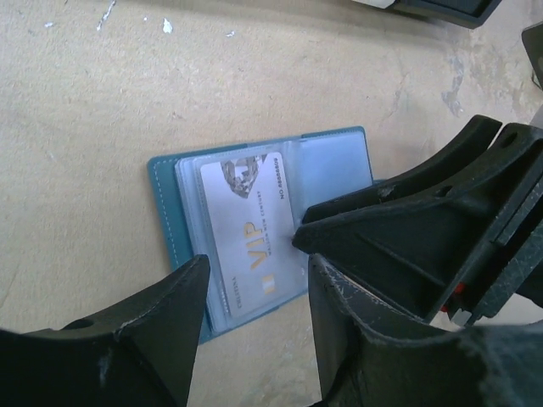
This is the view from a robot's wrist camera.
the spot at pixel (310, 358) z distance from camera: 0.23 metres
the white VIP credit card at (253, 222) z distance from camera: 0.19 metres
the spot at pixel (82, 277) z distance from camera: 0.15 metres
